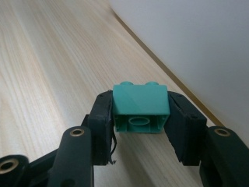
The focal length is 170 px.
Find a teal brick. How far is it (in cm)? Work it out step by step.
Location: (140, 107)
Endpoints: (113, 107), (169, 107)
Span in the image = 169 - 113 = 56 px
Physical span ≈ 2.7 cm
Distance = focal length × physical span / span in the image = 170 × 2.7 / 56 = 8.2 cm
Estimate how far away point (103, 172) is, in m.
0.11
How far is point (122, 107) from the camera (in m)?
0.08
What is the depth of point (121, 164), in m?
0.11
